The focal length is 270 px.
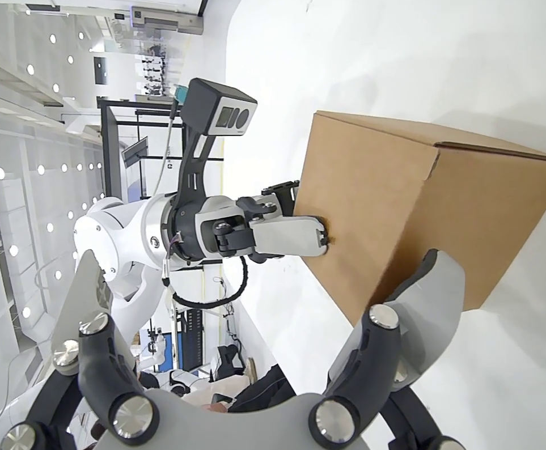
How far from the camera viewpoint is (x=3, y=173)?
3.662 metres

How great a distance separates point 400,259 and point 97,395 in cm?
10.9

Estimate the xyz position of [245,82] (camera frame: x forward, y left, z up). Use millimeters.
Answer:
(489, 54, 260)

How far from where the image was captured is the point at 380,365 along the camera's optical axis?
6.7cm

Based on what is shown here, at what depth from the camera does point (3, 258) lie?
371.7cm

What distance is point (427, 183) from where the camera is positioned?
0.095m

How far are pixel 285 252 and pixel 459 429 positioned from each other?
0.146m

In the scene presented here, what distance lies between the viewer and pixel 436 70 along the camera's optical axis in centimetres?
16.4

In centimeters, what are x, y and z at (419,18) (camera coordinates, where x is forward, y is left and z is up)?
(17.1, -9.3, 13.1)

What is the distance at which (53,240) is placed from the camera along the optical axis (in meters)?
4.604

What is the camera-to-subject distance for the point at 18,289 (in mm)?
3925

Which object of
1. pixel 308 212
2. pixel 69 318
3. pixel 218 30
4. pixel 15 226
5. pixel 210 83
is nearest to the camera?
pixel 69 318

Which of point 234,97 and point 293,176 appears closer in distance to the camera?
point 234,97

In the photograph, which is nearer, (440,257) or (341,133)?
(440,257)

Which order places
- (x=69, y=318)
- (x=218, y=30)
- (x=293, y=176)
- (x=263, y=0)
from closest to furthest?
(x=69, y=318) → (x=293, y=176) → (x=263, y=0) → (x=218, y=30)

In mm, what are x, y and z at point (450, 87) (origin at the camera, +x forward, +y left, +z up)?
(157, -100, 78)

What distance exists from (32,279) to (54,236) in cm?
85.2

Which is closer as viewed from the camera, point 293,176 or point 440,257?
point 440,257

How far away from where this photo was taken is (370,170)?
0.117m

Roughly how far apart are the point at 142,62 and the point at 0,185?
2.864 meters

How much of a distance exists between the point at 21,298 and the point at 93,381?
5789mm

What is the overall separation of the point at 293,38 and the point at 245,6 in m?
0.239

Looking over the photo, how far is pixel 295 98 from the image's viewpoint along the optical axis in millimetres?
325
